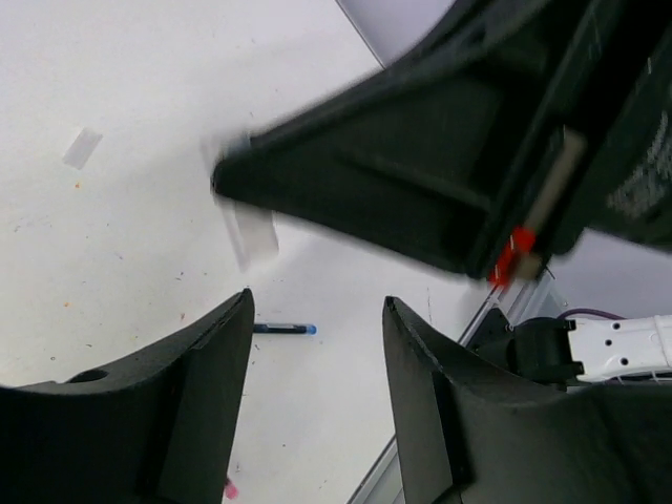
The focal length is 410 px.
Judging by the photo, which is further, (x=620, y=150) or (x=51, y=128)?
(x=51, y=128)

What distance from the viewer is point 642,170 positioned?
0.398 feet

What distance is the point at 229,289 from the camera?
1.369 feet

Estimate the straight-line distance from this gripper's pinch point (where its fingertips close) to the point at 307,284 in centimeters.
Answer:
32.2

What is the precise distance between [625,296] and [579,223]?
731 mm

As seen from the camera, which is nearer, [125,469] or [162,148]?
[125,469]

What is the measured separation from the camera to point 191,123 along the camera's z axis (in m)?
0.45

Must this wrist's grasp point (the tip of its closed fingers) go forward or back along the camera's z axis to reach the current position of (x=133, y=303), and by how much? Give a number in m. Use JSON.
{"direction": "forward", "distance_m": 0.215}

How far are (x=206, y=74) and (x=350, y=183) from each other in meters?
0.44

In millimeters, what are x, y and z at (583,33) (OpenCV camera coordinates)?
(61, -54, 99)

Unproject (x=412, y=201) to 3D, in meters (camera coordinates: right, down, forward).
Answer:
(0.024, -0.016, 0.125)

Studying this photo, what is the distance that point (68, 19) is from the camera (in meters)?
0.41

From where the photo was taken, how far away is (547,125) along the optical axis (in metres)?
0.11

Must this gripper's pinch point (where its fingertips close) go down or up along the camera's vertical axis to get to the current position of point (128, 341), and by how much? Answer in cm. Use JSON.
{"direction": "down", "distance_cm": 5.7}

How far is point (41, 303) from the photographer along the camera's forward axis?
0.33 meters

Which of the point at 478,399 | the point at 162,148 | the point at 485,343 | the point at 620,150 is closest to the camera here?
the point at 478,399

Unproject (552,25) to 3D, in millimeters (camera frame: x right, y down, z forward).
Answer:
(56, -58, 104)

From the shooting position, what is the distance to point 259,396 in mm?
399

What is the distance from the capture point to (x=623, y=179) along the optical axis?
0.12 m

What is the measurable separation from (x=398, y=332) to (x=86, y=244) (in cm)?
33.5

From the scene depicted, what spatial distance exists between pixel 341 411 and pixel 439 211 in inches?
14.37

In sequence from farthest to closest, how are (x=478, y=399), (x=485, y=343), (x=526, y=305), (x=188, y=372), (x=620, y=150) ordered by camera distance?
(x=526, y=305) > (x=485, y=343) > (x=620, y=150) > (x=188, y=372) > (x=478, y=399)

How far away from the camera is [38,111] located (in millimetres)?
370

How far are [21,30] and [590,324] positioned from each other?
638 mm

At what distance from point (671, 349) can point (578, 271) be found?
1.221ft

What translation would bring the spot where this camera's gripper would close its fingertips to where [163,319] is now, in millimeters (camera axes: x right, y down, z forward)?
(-150, 42, 224)
